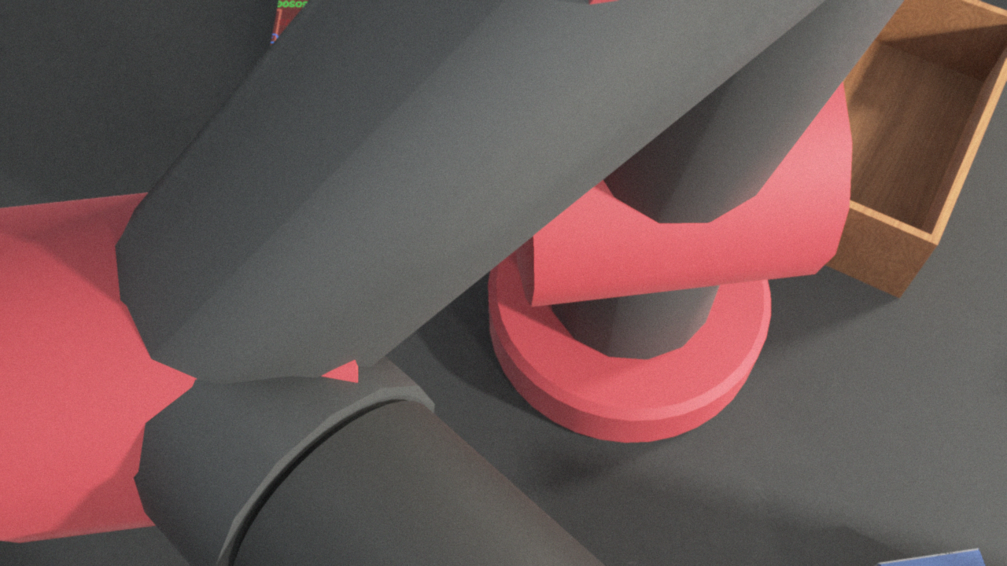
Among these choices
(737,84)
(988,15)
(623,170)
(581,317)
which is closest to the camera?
(737,84)

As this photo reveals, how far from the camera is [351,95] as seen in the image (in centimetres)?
20.7

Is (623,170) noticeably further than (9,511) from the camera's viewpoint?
Yes

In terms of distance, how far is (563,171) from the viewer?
8.30 inches

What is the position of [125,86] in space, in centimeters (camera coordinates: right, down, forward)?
(-22.4, -11.7, 58.0)

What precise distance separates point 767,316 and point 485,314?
0.458 feet

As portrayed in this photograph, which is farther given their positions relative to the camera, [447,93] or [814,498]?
[814,498]

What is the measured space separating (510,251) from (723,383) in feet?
0.77

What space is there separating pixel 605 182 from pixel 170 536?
0.17 metres

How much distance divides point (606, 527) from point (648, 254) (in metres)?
0.16

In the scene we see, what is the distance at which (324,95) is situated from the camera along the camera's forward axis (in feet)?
0.69

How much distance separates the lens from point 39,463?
0.26 m

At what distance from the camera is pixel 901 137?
0.56 metres

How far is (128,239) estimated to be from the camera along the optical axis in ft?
0.86

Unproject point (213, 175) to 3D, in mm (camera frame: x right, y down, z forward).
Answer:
(-70, -26, 236)

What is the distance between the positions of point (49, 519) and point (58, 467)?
0.078 feet

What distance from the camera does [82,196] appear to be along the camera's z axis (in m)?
0.54

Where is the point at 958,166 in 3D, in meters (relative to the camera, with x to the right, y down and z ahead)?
(0.229, -0.059, 0.493)

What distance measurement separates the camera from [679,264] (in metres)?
0.35

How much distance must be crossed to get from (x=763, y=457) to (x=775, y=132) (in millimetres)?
232

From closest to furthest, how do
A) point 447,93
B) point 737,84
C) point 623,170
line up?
point 447,93
point 737,84
point 623,170

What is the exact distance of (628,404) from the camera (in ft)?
1.44
